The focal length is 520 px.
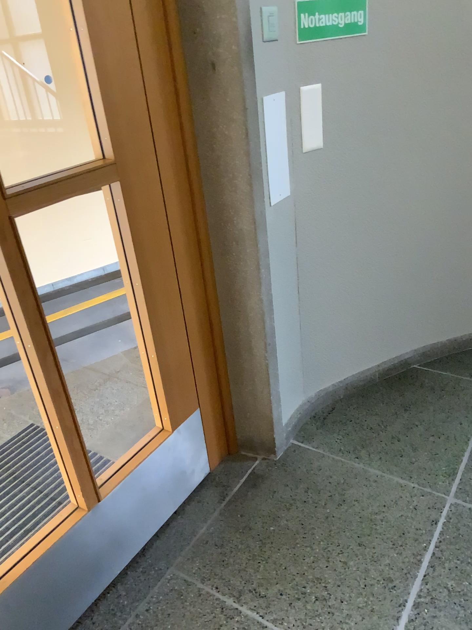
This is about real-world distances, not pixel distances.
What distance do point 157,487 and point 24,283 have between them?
2.89ft

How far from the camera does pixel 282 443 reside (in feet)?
6.70

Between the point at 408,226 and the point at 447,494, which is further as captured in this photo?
the point at 408,226

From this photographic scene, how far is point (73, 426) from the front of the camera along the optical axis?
4.62ft

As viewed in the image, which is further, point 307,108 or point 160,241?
point 307,108

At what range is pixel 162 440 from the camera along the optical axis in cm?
175

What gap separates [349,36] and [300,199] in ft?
1.80

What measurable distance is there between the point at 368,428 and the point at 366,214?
2.85 feet

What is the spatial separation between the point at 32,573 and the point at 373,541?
3.34ft

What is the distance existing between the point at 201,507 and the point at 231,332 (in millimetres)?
639

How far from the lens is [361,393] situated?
7.68 ft

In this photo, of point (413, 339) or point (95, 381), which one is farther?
point (95, 381)

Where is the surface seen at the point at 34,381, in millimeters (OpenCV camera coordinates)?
(-500, 183, 1301)

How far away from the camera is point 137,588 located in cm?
161

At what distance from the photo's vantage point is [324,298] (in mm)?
2107

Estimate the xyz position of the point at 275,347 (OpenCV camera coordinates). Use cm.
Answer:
(15, 14, 188)

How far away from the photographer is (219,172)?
1565 mm

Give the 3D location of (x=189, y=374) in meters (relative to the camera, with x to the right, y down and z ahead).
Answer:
(-0.16, 0.23, 1.82)

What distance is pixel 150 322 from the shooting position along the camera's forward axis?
158 cm

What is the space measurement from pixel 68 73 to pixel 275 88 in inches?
25.7

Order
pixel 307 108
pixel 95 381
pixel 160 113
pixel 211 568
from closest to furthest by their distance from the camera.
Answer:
pixel 160 113 → pixel 211 568 → pixel 307 108 → pixel 95 381

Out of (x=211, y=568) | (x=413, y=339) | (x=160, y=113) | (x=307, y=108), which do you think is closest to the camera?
(x=160, y=113)

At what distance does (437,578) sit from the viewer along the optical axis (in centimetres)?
154
